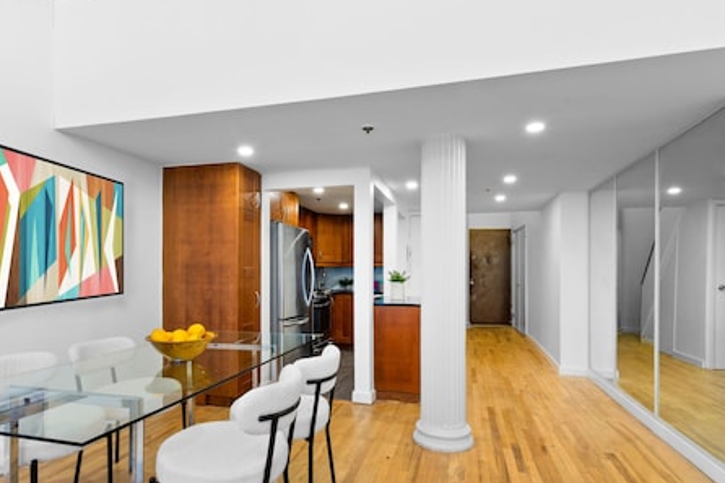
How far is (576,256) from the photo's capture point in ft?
17.6

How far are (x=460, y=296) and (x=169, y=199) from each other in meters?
2.83

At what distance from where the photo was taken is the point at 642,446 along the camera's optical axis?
3.19 meters

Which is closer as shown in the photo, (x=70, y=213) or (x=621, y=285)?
(x=70, y=213)

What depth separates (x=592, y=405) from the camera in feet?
13.5

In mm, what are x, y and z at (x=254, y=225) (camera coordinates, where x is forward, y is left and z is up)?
(4393, 1089, 151)

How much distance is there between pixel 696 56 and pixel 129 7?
3.17 m

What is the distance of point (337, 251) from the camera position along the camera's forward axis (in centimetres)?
730

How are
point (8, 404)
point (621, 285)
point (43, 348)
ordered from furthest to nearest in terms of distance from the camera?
point (621, 285) > point (43, 348) > point (8, 404)

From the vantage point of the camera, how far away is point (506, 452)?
119 inches

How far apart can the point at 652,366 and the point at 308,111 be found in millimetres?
3295

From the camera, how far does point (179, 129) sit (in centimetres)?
308

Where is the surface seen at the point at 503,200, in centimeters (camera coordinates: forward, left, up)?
(634, -192, 54)

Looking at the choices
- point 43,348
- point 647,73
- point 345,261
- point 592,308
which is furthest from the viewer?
point 345,261

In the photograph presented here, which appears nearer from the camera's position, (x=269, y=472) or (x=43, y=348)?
(x=269, y=472)

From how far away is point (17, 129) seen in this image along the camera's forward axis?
2.71 meters

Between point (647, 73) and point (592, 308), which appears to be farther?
point (592, 308)

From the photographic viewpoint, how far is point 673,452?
122 inches

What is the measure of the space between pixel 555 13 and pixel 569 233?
11.8 feet

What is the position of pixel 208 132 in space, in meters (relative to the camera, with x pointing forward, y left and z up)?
(3.18, 1.11, 0.77)

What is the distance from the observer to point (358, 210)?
4274 millimetres

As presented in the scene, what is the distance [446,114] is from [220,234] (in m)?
2.30

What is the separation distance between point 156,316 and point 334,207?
322 centimetres
